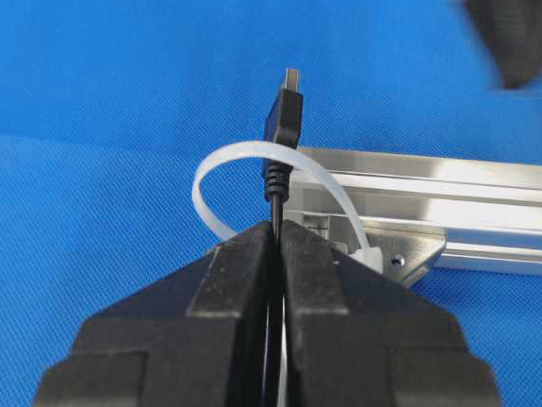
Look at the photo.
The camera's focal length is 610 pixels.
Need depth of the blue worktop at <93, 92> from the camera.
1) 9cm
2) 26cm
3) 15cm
2) 26cm

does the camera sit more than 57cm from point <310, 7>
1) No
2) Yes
1) No

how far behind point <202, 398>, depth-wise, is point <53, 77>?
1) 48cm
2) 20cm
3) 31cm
2) 20cm

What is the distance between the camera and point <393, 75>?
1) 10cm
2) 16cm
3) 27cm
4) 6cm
3) 27cm

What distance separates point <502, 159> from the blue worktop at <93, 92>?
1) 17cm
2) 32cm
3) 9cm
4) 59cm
1) 17cm

